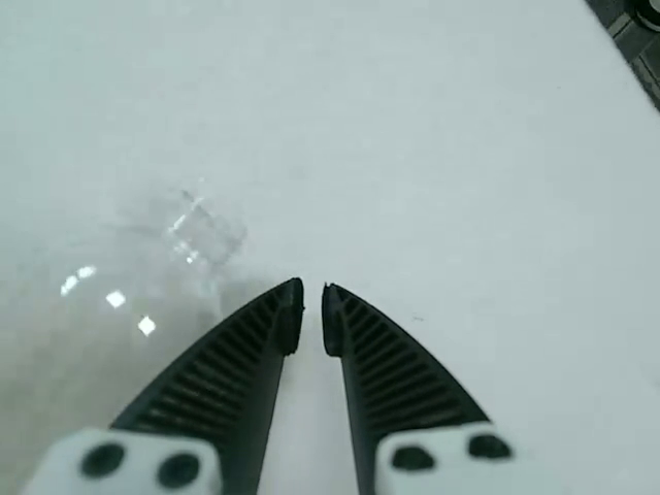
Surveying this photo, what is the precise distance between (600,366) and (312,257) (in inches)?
5.06

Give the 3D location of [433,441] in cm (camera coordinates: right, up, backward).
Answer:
(1.6, -3.3, -8.0)

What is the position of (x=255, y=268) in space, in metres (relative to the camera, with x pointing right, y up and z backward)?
(-0.030, -0.007, -0.164)

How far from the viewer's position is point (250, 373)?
101mm

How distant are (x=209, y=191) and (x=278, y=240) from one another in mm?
30

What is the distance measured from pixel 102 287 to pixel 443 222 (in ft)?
0.406

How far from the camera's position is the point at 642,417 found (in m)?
0.196

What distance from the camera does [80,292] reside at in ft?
0.484

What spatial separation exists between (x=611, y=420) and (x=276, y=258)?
152 mm

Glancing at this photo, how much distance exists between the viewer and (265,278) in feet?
0.538

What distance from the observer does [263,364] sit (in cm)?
10.7

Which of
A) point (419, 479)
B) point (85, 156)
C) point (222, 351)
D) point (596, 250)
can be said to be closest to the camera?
point (419, 479)

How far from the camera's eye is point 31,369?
0.464 ft

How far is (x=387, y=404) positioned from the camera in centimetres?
9.3

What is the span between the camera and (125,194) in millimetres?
156

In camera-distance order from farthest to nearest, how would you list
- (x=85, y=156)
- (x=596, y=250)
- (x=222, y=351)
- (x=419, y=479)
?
(x=596, y=250) > (x=85, y=156) > (x=222, y=351) > (x=419, y=479)

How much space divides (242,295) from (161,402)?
74mm

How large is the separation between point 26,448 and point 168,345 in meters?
0.049

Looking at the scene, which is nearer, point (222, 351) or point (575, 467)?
point (222, 351)

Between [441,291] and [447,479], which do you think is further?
[441,291]

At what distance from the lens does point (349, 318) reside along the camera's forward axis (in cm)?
12.0

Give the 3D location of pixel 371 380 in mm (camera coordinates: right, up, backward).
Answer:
(7, -29, -100)

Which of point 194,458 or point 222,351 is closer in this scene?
point 194,458
